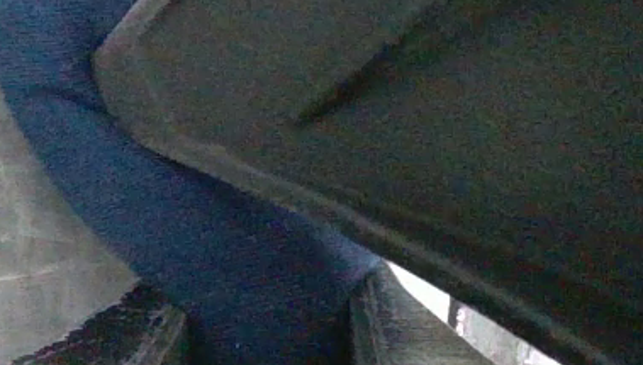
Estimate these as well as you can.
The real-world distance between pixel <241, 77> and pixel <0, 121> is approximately 2 inches.
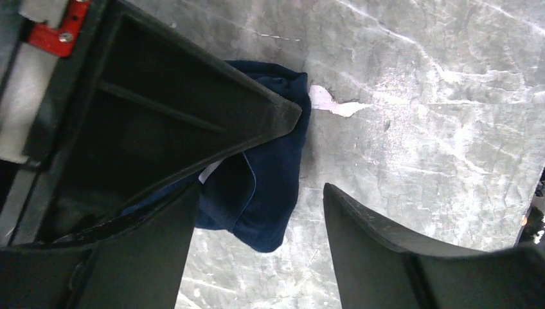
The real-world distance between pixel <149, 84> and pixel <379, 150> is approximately 5 inches.
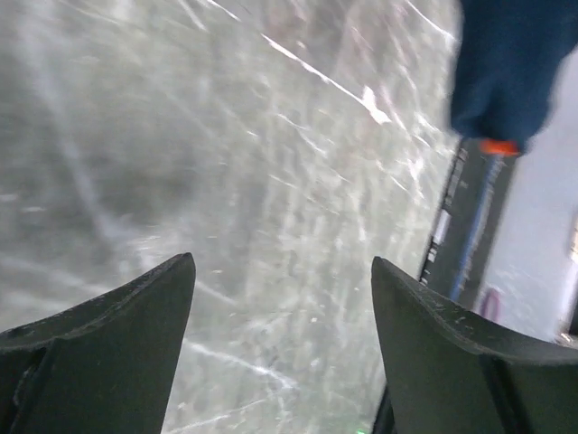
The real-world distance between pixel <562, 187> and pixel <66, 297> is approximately 24 inches.
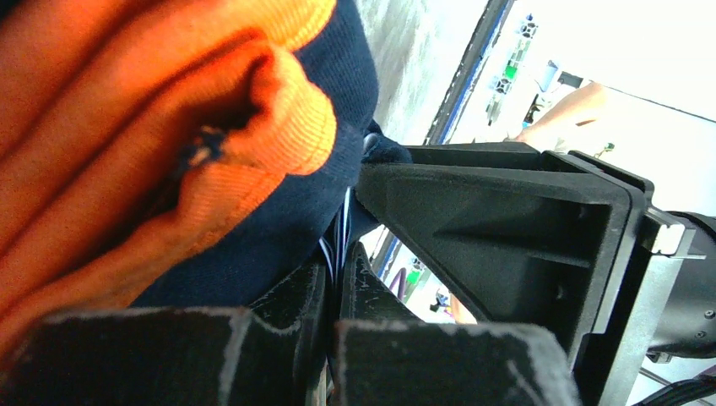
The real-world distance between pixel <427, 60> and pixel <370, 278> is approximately 6 inches.
